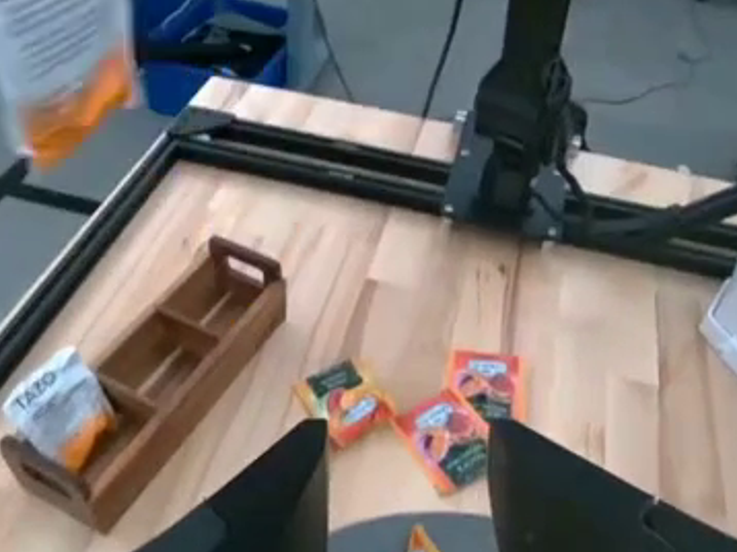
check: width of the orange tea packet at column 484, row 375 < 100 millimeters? Yes.
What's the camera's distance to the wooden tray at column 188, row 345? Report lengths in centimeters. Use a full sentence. Measured from the camera, the wooden tray at column 188, row 345 is 55.0 centimeters away.
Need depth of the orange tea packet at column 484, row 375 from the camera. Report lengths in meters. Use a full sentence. Relative to the camera, the orange tea packet at column 484, row 375 sits at a depth of 0.571 meters.
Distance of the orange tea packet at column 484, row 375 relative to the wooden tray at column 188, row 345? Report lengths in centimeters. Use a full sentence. The estimated distance from the orange tea packet at column 484, row 375 to the wooden tray at column 188, row 345 is 25.1 centimeters.
